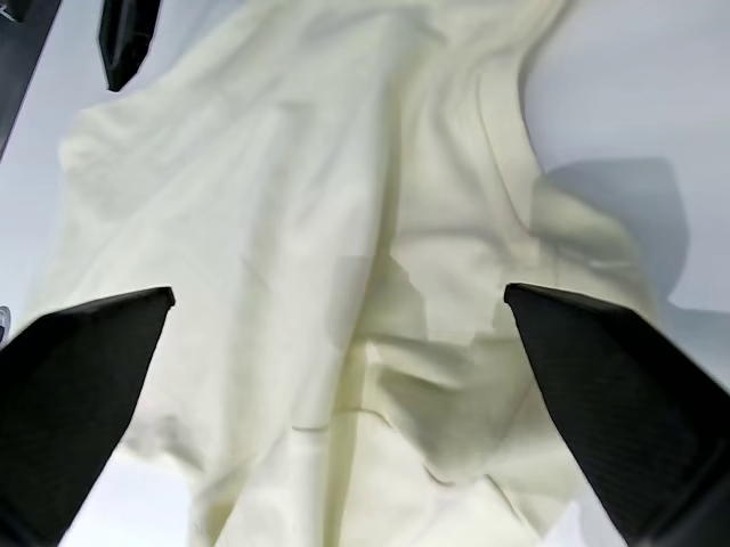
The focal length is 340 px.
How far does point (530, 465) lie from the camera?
0.401ft

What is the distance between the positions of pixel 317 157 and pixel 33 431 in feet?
0.64

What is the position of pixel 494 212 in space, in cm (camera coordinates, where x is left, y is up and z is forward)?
(-5.9, 3.5, 15.7)

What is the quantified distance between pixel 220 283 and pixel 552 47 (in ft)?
0.74

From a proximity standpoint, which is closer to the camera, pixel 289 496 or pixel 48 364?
pixel 48 364

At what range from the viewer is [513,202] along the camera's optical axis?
6.06 inches

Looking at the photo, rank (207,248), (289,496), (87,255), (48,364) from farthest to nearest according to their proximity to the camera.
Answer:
(87,255), (207,248), (289,496), (48,364)

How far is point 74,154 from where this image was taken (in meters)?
0.40

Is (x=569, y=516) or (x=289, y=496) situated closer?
(x=569, y=516)

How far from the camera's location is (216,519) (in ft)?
0.60

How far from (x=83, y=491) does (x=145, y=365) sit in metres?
0.03

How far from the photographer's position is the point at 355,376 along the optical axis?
167mm

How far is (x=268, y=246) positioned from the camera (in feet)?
0.71

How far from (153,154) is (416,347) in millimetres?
317

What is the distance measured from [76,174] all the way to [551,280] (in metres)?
0.49

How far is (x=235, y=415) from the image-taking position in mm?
194

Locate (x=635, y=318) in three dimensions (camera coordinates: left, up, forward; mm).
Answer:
(-49, -5, 63)

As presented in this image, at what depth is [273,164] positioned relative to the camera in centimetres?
23.7

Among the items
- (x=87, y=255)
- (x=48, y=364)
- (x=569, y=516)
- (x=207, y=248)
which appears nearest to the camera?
(x=48, y=364)

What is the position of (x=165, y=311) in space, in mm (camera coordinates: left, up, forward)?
(57, -7, 100)

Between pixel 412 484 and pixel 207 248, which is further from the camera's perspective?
pixel 207 248

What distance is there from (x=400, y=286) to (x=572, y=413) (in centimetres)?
10.3

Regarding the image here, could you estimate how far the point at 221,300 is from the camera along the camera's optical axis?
222 millimetres
